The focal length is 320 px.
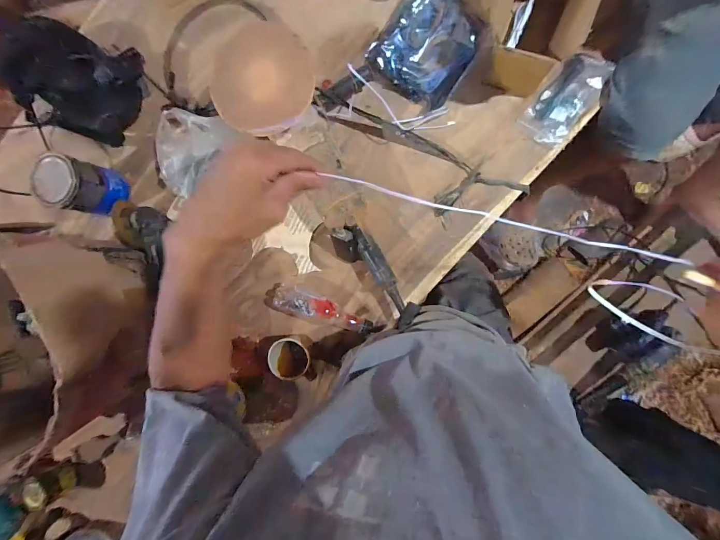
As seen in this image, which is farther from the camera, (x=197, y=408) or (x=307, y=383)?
(x=307, y=383)

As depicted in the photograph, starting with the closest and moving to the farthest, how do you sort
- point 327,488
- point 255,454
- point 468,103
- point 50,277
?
point 327,488 → point 255,454 → point 50,277 → point 468,103

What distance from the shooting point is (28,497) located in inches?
26.07

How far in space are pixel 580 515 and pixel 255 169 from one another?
34.9 cm

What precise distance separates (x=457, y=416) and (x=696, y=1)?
0.736 m

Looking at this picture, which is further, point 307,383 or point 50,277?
point 307,383

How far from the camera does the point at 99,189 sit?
0.661 metres

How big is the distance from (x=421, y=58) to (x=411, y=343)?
51.0 centimetres

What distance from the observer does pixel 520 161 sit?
0.617 metres

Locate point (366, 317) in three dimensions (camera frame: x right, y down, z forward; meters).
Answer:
(0.014, 0.099, 0.668)

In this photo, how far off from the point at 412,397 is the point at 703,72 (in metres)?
0.710

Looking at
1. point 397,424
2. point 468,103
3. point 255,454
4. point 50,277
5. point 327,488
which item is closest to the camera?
point 327,488

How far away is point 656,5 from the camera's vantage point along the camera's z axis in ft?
1.713

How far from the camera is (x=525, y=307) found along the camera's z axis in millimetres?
1317

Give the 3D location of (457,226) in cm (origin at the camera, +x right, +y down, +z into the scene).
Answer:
(19.4, -8.7, 63.8)

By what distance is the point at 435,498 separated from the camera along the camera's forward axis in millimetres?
236

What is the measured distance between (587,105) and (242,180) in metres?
0.654

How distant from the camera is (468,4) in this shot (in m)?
0.623

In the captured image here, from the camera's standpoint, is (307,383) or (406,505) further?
(307,383)

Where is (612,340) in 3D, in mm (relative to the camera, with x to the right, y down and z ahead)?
(800, 222, 1018)

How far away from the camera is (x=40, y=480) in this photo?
67.5 centimetres

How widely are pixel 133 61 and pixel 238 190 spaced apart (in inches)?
25.60

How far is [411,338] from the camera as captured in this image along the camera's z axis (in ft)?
1.535
